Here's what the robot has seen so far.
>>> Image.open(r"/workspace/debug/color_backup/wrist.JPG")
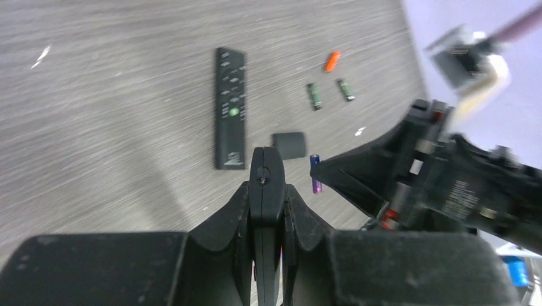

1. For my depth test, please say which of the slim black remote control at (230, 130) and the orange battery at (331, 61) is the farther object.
orange battery
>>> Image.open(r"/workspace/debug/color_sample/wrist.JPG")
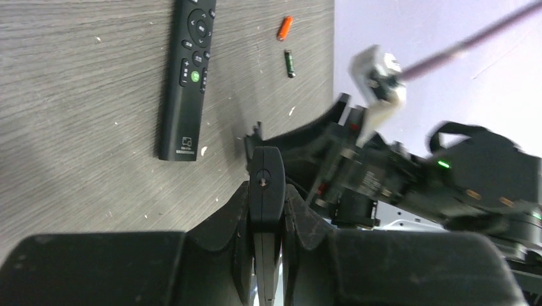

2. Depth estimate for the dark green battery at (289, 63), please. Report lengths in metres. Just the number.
0.423
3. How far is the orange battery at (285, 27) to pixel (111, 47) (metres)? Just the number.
0.269
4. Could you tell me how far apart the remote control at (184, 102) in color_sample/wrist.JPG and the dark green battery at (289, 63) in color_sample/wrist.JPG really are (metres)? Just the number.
0.244
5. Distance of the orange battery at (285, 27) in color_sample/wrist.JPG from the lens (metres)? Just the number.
0.388
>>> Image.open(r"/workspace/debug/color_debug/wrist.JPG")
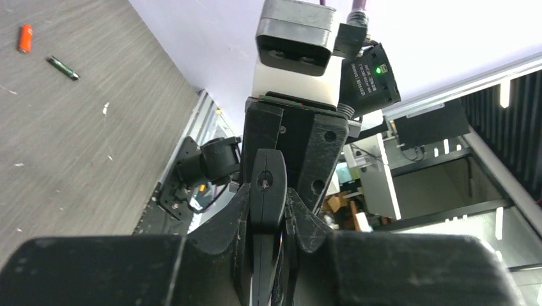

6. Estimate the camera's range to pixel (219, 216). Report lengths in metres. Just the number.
0.096
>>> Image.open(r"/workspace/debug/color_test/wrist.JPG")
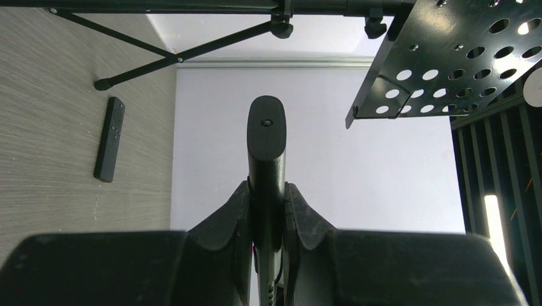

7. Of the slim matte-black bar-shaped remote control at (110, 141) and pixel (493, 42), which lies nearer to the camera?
pixel (493, 42)
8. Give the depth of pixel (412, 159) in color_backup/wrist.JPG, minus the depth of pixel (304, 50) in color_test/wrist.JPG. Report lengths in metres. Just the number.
-0.694
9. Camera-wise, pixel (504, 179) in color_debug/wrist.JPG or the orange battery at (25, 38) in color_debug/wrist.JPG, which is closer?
orange battery at (25, 38) in color_debug/wrist.JPG
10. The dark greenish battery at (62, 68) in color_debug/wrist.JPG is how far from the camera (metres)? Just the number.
0.408
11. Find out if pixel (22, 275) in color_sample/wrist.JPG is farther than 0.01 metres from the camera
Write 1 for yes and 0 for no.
1
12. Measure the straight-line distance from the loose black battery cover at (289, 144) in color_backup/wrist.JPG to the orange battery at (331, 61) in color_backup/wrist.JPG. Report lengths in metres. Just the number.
0.170
